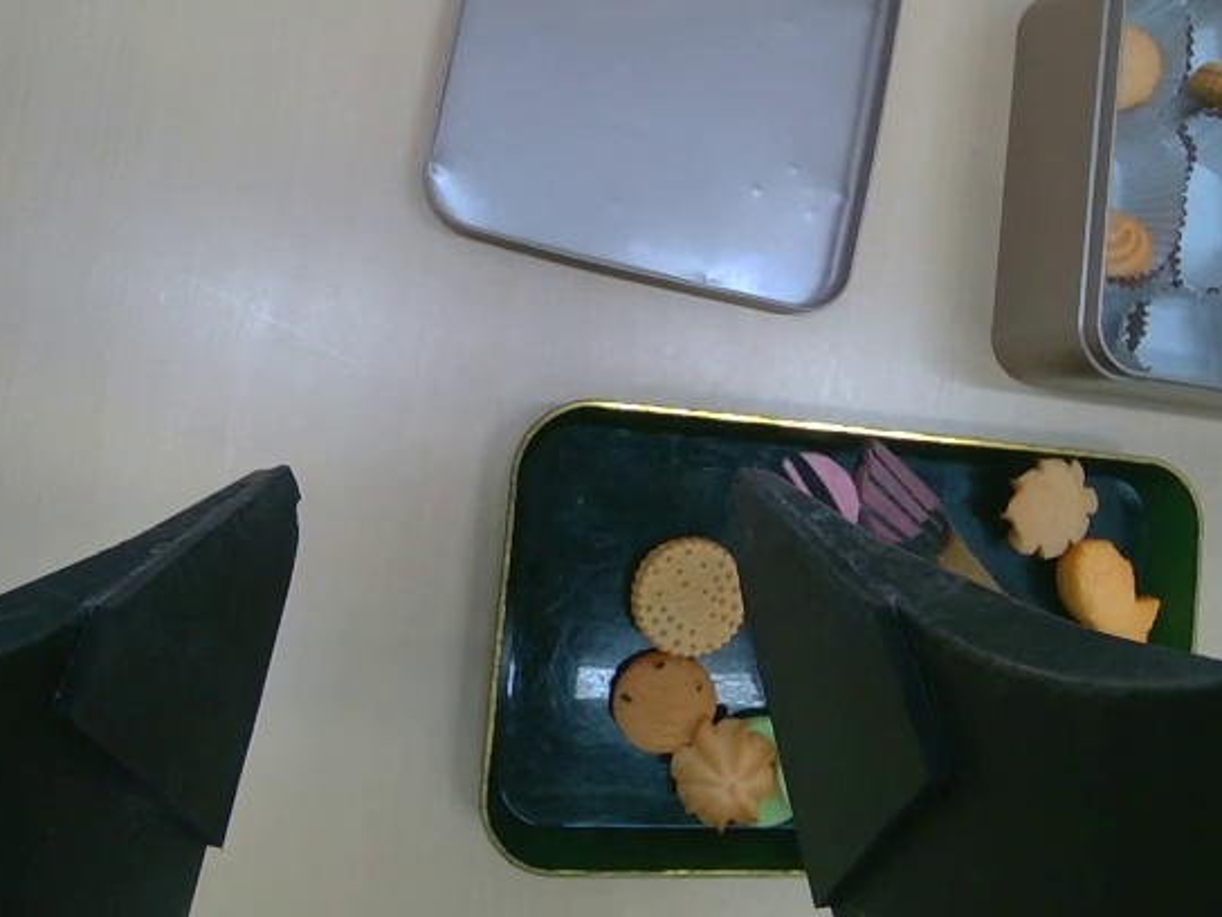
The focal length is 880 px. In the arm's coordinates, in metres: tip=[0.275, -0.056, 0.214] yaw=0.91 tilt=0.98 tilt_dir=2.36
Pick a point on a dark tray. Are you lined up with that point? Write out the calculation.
Dark tray: at (614, 479)
Spot straight below the gripper: (438, 473)
Gap right in the picture ≈ 0.072 m
Gap up in the picture ≈ -0.003 m
Picture right, in the arm's axes = (cos(yaw), sin(yaw)) = (cos(0.91), sin(0.91)) = (0.614, 0.790)
Picture up, in the arm's axes = (-sin(yaw), cos(yaw)) = (-0.790, 0.614)
Move = gap right * picture right + gap up * picture up = 0.072 * (0.614, 0.790) + (-0.003) * (-0.790, 0.614) = (0.047, 0.055) m
New position = tip + move = (0.275, -0.056) + (0.047, 0.055) = (0.322, -0.001) m
Distance to move = sqrt(0.047^2 + 0.055^2) = 0.072 m
Lined up (within 0.02 m)? 0.072 >= 0.02, so no
